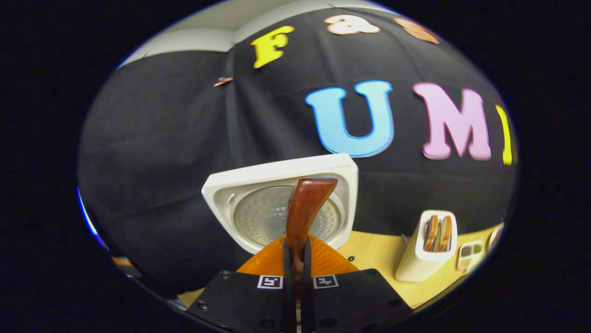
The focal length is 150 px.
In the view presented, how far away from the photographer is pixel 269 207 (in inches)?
8.20

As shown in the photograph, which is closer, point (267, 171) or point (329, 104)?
point (267, 171)

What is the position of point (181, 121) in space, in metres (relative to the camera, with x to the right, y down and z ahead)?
(-0.647, -0.309, 0.604)

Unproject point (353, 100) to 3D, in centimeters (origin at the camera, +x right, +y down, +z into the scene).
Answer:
(20.8, -28.4, 44.9)

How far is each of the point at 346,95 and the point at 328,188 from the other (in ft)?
1.651

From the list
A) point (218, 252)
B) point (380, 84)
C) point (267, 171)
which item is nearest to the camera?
point (267, 171)

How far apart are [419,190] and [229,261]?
1212 millimetres

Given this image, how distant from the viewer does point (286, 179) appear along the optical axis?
0.592 ft

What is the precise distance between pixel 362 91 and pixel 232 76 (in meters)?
0.594

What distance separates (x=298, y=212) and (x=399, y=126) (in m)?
0.500

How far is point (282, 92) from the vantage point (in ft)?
1.683

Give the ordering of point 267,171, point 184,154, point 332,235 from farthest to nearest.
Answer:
1. point 184,154
2. point 332,235
3. point 267,171

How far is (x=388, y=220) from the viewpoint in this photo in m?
0.501

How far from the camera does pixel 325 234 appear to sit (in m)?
0.214

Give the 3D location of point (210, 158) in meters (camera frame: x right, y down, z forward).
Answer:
(-0.457, -0.071, 0.696)

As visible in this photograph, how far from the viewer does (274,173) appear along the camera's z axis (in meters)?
0.177

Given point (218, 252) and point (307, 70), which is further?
point (218, 252)

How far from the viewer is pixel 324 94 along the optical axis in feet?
1.552

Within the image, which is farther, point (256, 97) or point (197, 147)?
point (197, 147)

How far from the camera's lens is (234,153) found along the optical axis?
653 mm

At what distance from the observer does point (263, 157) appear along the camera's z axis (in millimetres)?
627

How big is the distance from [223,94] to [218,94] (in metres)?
0.036

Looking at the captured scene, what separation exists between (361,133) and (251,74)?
555mm
